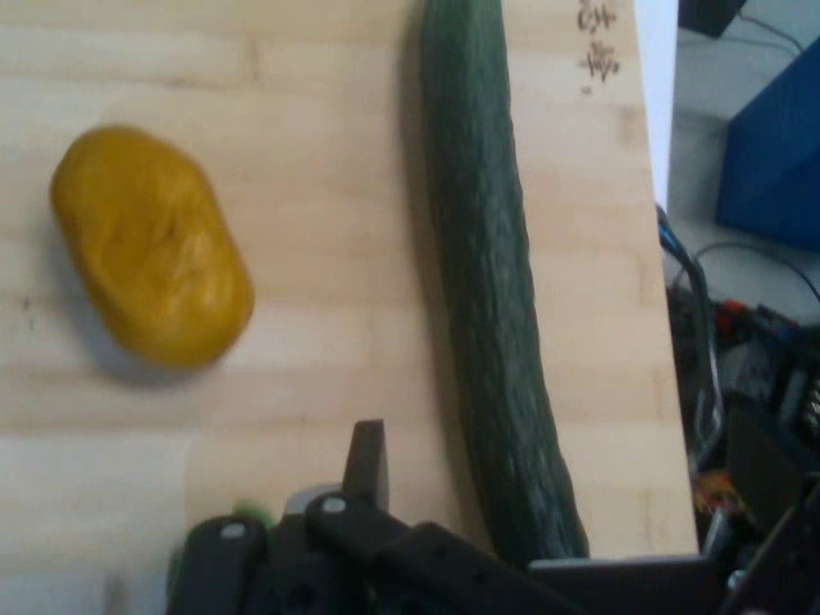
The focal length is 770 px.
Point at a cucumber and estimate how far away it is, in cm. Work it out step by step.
Position in the image: (477, 199)
Endpoints: (445, 288), (531, 274)
Size in the image = √((531 - 445)² + (288 - 274)²) = 87 px
True size ≈ 3.2 cm
Depth = focal length × true size / size in the image = 770 × 3.2 / 87 = 28.3 cm
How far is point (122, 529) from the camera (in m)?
0.266
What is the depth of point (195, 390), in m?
0.280
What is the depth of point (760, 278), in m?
1.186
